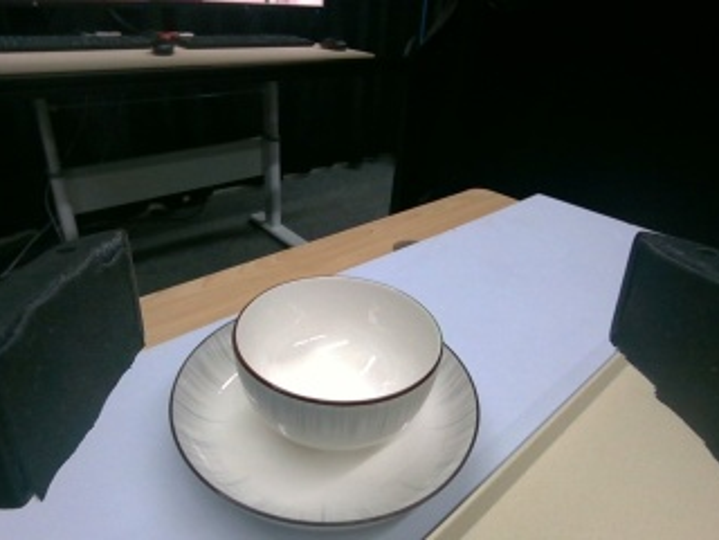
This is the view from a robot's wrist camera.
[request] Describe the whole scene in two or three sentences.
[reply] A white bowl with a dark rim sits on a matching plate on a pale surface, with dark gripper fingers at the left and right edges. Behind it is a light wooden table edge, and farther back a desk with keyboards and the bottom of a lit screen stands in a dark room.
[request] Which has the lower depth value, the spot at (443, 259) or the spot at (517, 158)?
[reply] The spot at (443, 259).
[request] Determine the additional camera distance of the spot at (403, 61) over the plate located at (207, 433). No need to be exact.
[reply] Roughly 1146mm.
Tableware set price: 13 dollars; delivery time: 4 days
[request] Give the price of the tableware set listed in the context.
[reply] The tableware set costs 13 dollars.
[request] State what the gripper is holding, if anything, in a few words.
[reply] Nothing; the gripper is open.
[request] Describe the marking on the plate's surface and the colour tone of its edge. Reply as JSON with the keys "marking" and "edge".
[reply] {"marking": "faint grey streaks radiating toward the rim", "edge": "dark"}
